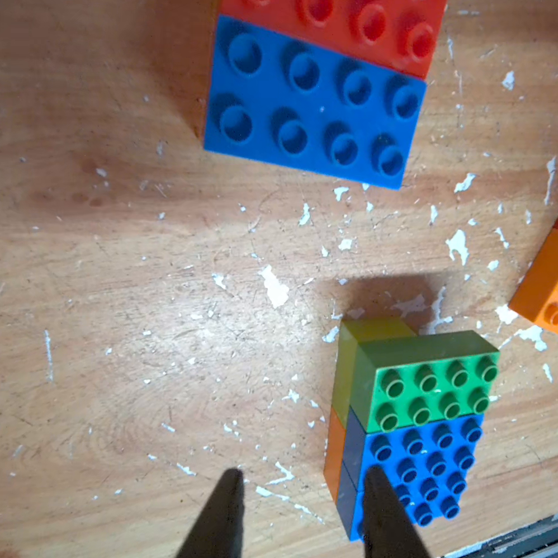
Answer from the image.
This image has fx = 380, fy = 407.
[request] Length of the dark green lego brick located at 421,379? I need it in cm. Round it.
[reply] 7
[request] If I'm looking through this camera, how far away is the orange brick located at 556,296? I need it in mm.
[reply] 201
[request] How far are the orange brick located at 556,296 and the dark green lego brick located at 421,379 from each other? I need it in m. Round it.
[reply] 0.10
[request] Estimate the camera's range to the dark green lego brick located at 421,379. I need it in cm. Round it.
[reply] 16
